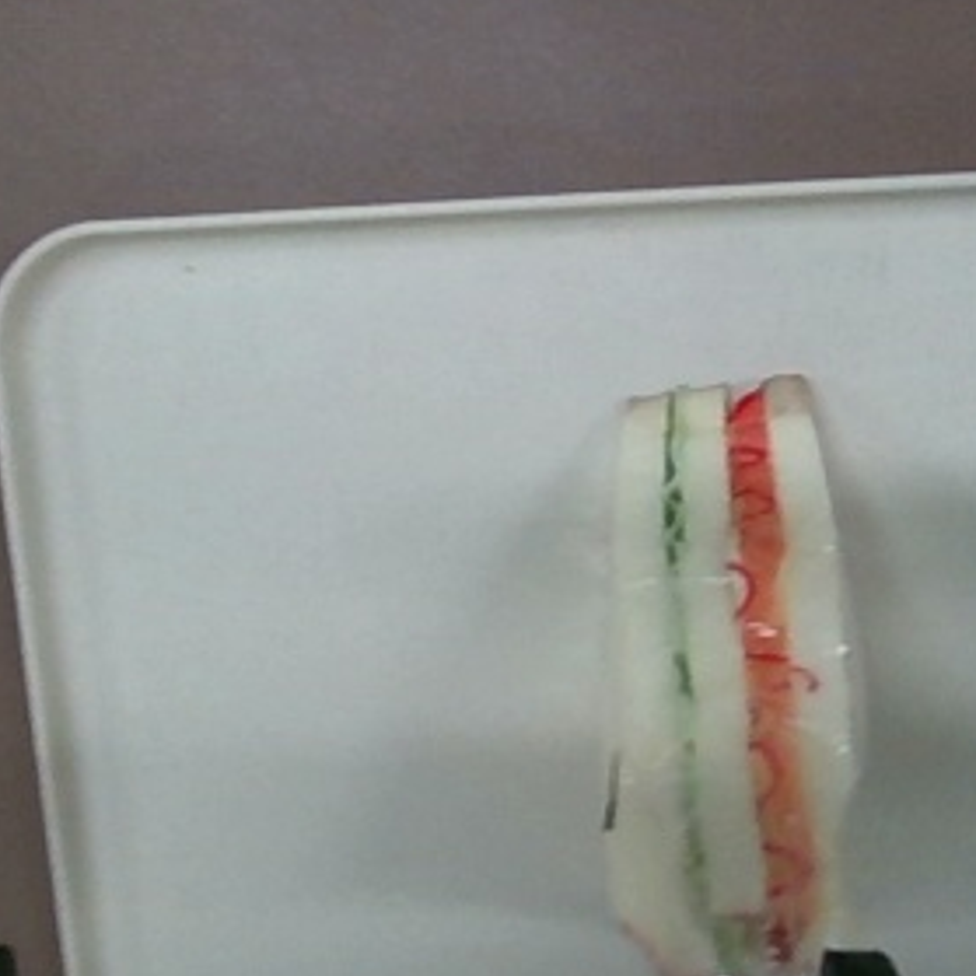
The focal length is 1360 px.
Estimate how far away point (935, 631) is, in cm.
35.6
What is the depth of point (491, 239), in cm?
34.7
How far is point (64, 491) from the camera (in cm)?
37.1
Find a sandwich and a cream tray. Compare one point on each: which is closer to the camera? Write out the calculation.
Sandwich: pixel (732, 687), depth ≈ 29.2 cm
Cream tray: pixel (316, 547), depth ≈ 36.8 cm
Compare the depths: 29.2 < 36.8
Closer: sandwich
